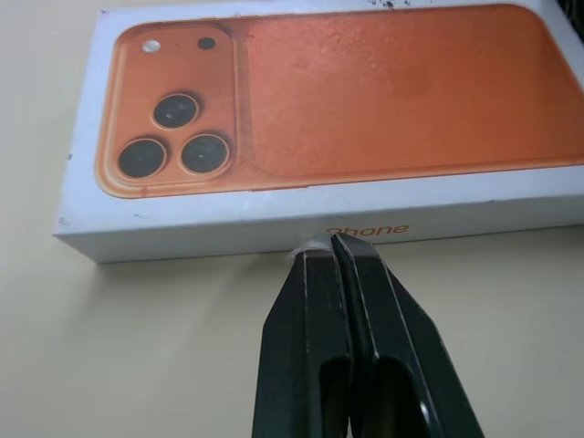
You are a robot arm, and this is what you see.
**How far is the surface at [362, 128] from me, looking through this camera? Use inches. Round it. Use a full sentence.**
The surface at [362, 128] appears at a camera distance of 4 inches.

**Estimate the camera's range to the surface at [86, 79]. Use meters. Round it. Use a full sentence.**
Along the camera's viewing axis, the surface at [86, 79] is 0.11 meters out.

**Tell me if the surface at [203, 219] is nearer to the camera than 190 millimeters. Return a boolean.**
True

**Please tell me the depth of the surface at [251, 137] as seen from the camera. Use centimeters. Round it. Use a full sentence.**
The z-distance from the camera to the surface at [251, 137] is 10 centimeters.

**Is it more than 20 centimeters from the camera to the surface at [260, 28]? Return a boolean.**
False

